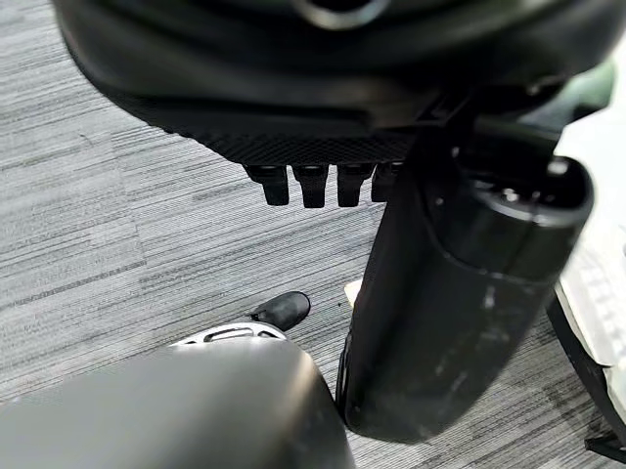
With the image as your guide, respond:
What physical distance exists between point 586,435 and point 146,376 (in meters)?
0.85

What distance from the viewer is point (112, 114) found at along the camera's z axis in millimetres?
647

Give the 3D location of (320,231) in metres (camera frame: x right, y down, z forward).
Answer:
(-0.014, -0.030, 0.631)

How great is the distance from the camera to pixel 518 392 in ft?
1.96

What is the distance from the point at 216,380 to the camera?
79 mm

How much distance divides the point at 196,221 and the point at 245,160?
58.0cm

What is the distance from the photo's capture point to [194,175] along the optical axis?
634mm

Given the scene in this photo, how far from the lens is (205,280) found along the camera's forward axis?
0.59 meters

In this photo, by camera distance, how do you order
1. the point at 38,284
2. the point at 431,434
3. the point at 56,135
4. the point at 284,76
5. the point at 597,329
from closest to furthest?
the point at 284,76, the point at 431,434, the point at 597,329, the point at 38,284, the point at 56,135

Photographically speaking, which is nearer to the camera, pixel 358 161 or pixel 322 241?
pixel 358 161

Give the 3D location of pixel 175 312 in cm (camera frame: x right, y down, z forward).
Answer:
(-29.0, 12.9, 57.1)

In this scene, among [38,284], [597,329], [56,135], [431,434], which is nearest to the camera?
[431,434]

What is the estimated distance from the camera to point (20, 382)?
0.52m

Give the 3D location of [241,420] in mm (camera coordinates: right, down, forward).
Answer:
(-20, 41, 70)

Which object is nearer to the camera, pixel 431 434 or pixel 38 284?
pixel 431 434

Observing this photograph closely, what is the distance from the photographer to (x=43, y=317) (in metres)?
0.55

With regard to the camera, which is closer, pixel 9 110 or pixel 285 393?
pixel 285 393

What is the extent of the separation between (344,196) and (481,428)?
63.7 centimetres

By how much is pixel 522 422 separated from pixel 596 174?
1.725 ft

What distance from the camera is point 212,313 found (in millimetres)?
576

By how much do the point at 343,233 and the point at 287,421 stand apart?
56.5cm

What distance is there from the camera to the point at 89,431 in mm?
62
